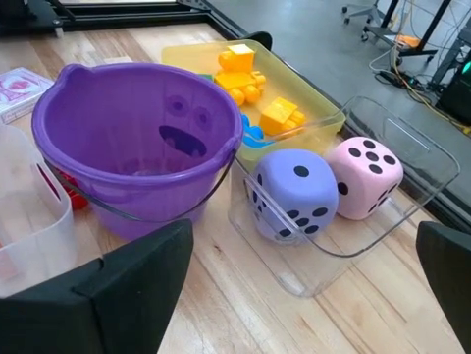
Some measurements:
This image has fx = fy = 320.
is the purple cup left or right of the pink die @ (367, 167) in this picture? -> left
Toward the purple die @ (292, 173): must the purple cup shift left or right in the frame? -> right
